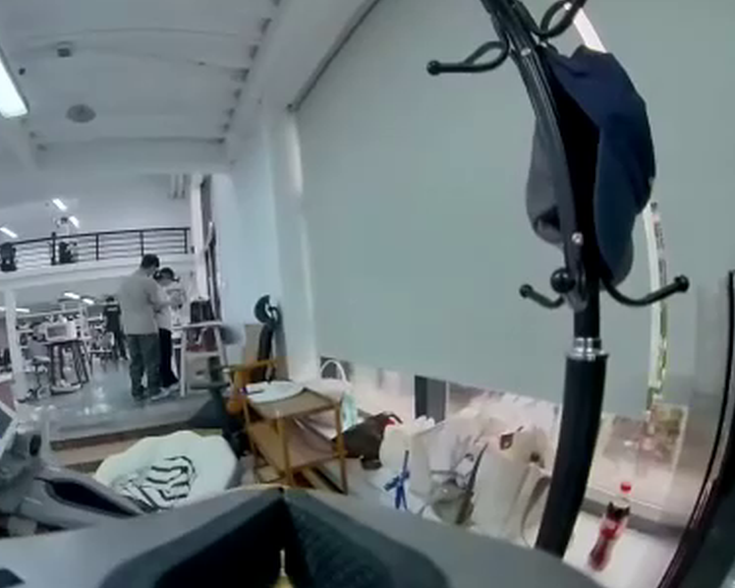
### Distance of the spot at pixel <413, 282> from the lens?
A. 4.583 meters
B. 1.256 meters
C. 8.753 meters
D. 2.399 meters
B

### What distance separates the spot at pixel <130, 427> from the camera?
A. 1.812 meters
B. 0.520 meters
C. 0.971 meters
A

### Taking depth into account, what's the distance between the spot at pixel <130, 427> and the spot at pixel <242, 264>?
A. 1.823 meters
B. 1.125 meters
A

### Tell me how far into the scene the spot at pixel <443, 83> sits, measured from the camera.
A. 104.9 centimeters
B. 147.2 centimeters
A

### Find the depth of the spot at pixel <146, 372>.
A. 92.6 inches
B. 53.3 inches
A

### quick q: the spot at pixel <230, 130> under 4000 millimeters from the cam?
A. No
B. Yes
B

